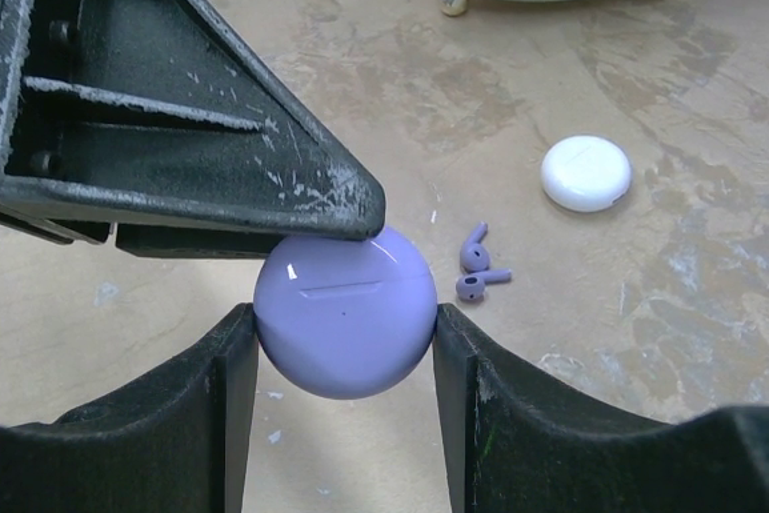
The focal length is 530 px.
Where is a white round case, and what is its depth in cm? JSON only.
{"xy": [587, 173], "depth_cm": 29.5}
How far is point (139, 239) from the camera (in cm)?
15.6
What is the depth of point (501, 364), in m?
0.099
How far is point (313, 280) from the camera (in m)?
0.132
